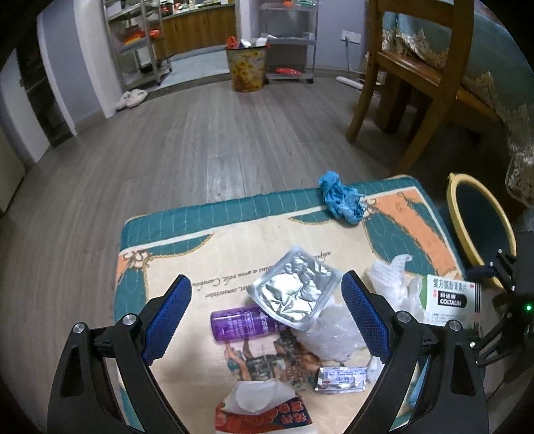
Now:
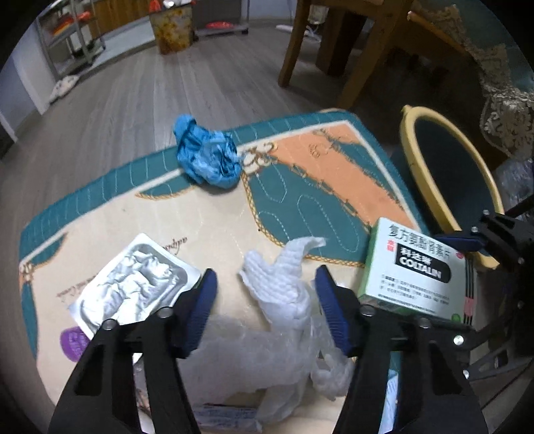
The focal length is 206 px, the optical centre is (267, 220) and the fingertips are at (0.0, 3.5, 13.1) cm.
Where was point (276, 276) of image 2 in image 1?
[393, 272]
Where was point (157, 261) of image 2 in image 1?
[314, 264]
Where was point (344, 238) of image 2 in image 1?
[415, 261]
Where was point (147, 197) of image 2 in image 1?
[297, 221]
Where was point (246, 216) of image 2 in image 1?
[365, 243]
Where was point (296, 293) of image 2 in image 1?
[401, 282]
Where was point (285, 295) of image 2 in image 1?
[396, 283]
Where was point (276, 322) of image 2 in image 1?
[390, 299]
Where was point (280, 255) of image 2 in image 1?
[393, 262]
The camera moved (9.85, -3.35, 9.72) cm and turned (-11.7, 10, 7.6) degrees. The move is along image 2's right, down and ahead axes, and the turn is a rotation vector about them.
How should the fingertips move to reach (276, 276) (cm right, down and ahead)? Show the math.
In image 1: (393, 272)
Lens distortion: too large to triangulate
Estimated depth ≈ 11.8 cm
Right of the camera = (x - centre x) · depth / focal length = (276 - 267) · 11.8 / 206 = 0.5 cm
Down from the camera = (y - centre y) · depth / focal length = (276 - 220) · 11.8 / 206 = 3.2 cm
Offset = (right, down, depth) - fingertips = (0.5, 3.2, 11.8) - (0.0, 3.5, 13.1) = (0.5, -0.3, -1.3) cm
Between the fingers? yes
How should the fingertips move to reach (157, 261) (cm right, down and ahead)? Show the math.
In image 1: (314, 264)
Lens distortion: too large to triangulate
Estimated depth ≈ 13.7 cm
Right of the camera ≈ -8.3 cm
Down from the camera ≈ 3.1 cm
Offset = (right, down, depth) - fingertips = (-8.3, 3.1, 13.7) - (0.0, 3.5, 13.1) = (-8.3, -0.4, 0.6) cm
Between the fingers? no
